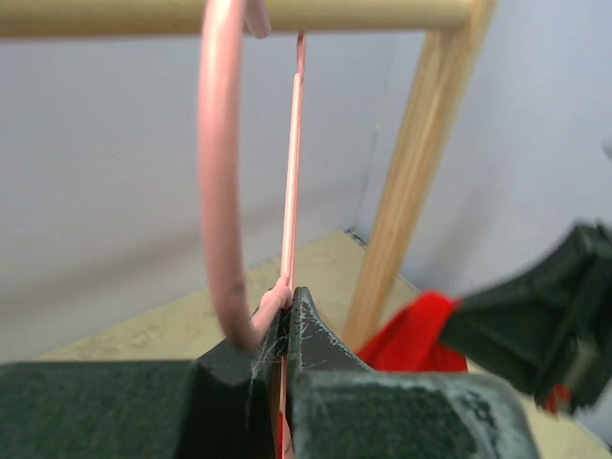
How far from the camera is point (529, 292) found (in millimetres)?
210

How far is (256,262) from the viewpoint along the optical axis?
2.751ft

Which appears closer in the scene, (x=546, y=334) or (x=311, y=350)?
(x=311, y=350)

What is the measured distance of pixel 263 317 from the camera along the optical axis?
10.8 centimetres

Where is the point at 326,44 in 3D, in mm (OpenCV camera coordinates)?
(27, -327, 642)

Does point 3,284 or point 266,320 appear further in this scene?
point 3,284

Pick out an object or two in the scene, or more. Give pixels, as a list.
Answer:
- pink hanger (219, 192)

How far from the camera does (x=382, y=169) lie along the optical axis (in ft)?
2.854

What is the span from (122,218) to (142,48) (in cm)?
25.6

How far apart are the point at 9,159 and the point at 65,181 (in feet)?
0.216

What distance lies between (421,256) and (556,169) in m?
0.343

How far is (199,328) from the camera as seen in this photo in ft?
2.270

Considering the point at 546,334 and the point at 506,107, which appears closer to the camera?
the point at 546,334

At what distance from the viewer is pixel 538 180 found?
601 mm

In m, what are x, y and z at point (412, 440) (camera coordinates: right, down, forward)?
(0.008, 0.017, 0.029)

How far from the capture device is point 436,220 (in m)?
0.789

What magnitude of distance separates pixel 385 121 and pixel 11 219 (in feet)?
2.275

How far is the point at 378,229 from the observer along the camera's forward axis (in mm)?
443
